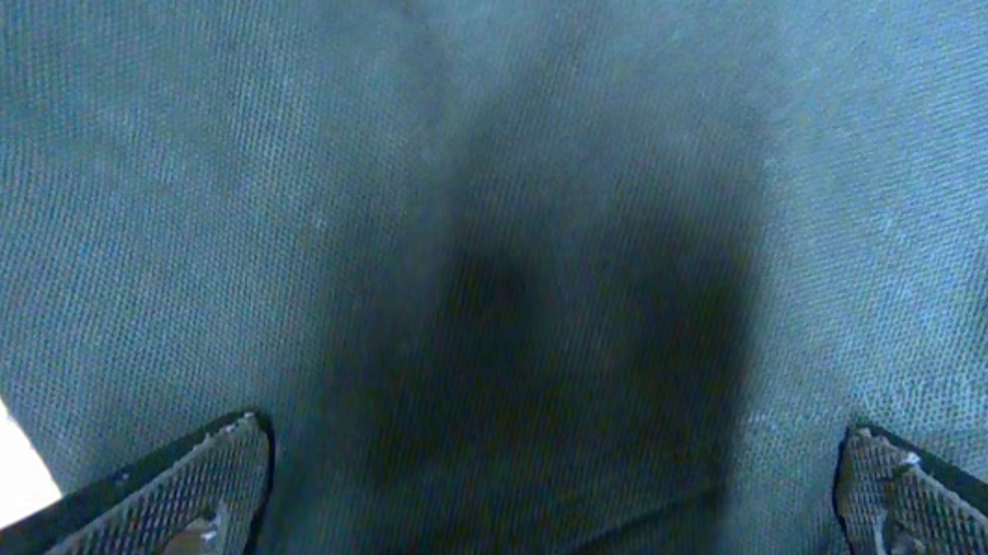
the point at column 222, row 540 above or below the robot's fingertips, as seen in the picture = below
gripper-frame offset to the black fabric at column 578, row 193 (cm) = 0.4 right / 3.6 up / 1.8 forward
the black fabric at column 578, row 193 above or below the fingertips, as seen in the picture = above
